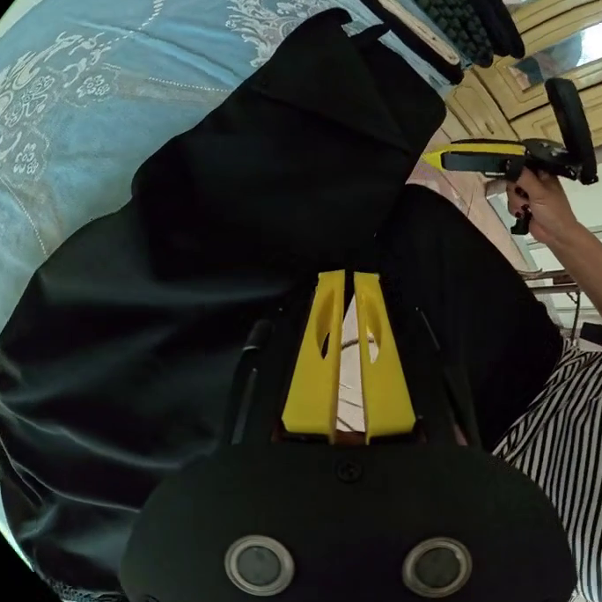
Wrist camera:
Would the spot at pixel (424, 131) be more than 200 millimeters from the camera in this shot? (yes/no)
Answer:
Yes
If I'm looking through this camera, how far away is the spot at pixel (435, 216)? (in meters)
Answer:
0.328
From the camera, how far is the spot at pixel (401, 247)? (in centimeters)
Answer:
34.1
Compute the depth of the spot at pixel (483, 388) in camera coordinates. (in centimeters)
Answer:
29.4
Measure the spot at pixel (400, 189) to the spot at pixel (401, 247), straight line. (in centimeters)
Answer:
10.6
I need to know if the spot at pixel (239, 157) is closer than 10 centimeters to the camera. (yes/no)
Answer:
No
